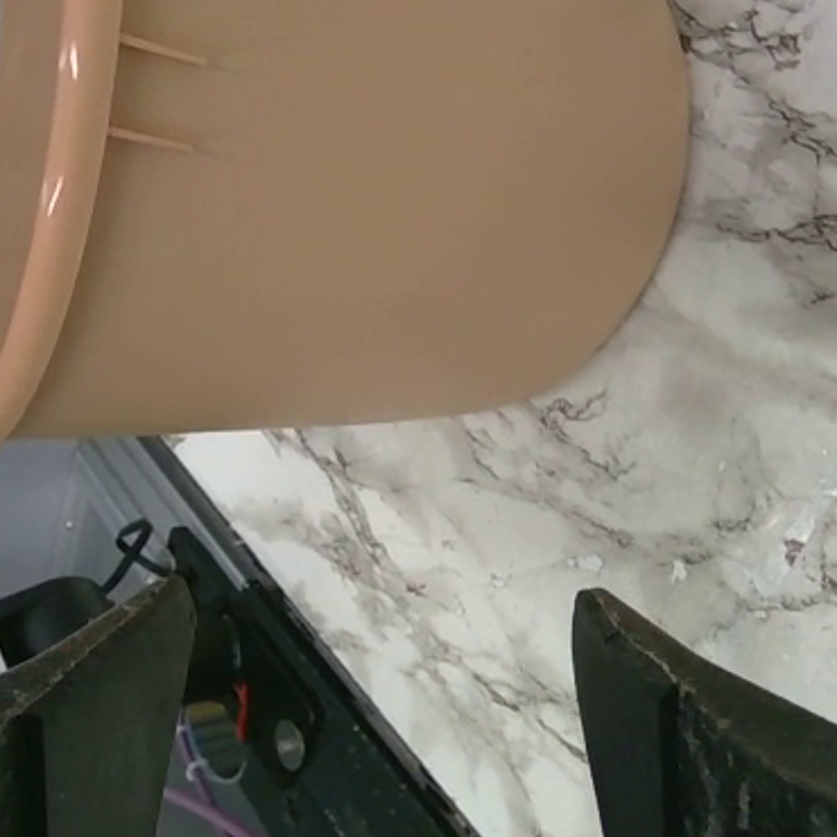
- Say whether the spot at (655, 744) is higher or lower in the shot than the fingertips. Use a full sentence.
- The spot at (655, 744) is lower in the shot.
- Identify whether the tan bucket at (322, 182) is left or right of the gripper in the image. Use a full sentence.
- In the photo, the tan bucket at (322, 182) is found to the left of the gripper.
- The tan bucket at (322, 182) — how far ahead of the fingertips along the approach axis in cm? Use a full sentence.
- The approach depth from the fingertips to the tan bucket at (322, 182) is about 11.7 centimetres.
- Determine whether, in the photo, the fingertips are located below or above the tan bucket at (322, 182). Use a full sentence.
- In the photo, the fingertips are below the tan bucket at (322, 182).
